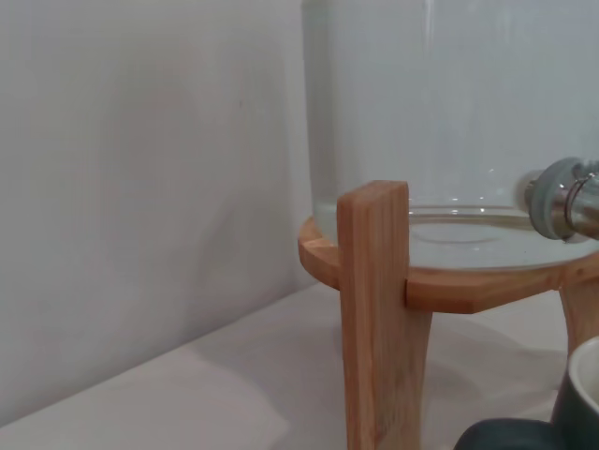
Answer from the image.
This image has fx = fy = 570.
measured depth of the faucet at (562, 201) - 0.22 meters
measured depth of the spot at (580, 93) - 0.24 meters
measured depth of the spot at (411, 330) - 0.24 meters
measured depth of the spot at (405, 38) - 0.24 meters
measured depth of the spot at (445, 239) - 0.26 meters
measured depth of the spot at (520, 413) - 0.31 meters
